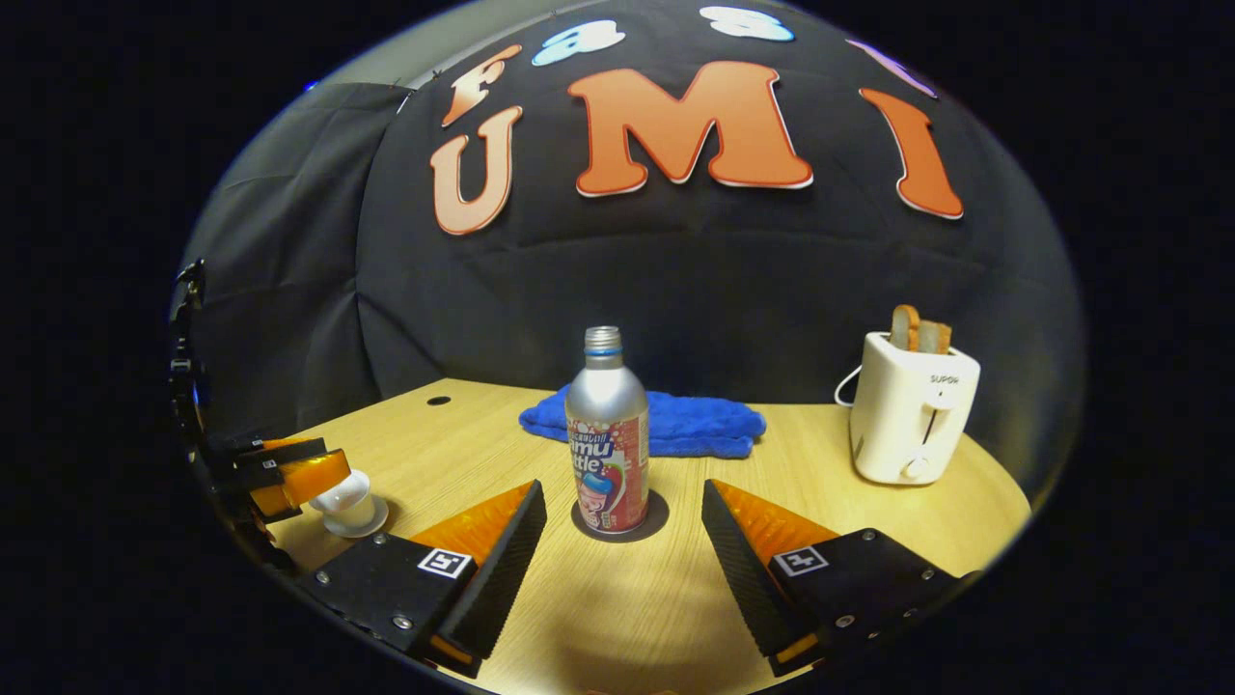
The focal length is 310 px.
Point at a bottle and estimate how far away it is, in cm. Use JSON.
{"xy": [606, 397], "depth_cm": 19.6}
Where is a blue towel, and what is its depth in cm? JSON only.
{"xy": [697, 426], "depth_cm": 37.6}
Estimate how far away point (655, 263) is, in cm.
44.5
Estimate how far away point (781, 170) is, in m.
0.31
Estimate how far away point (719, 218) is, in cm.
38.1
